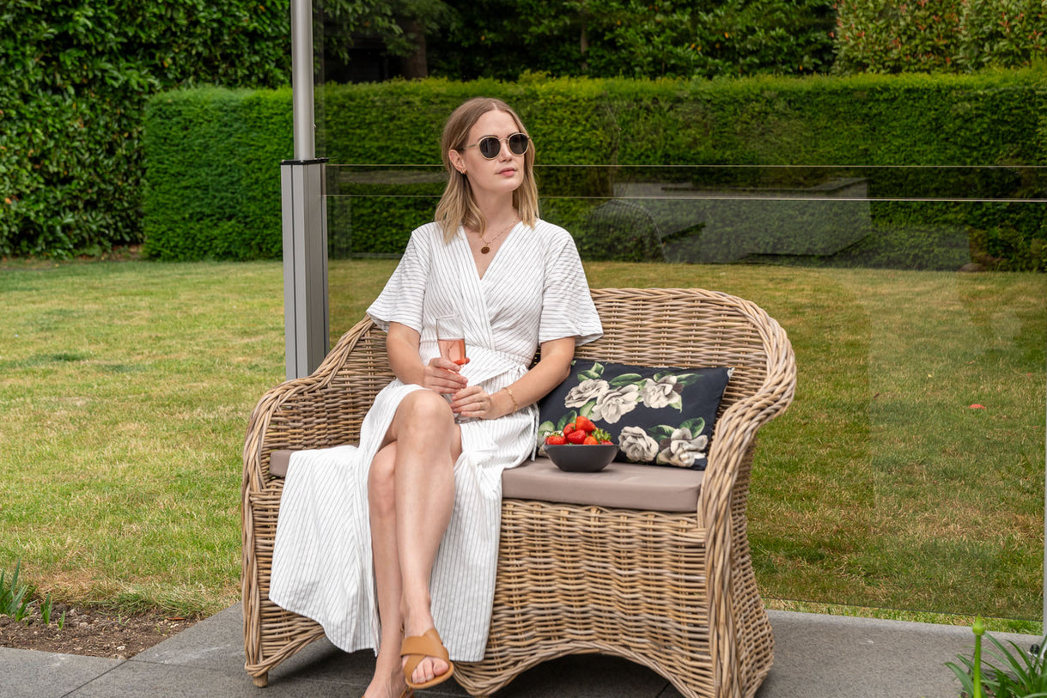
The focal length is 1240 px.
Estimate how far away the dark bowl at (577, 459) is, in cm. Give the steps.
Endpoints: (544, 450), (618, 449)
True span ≈ 16.2 cm
Span in the image = sqrt((618 - 544)^2 + (450 - 449)^2) = 74 px
Distance = focal length * true span / span in the image = 1240 * 16.2 / 74 = 271.5 cm
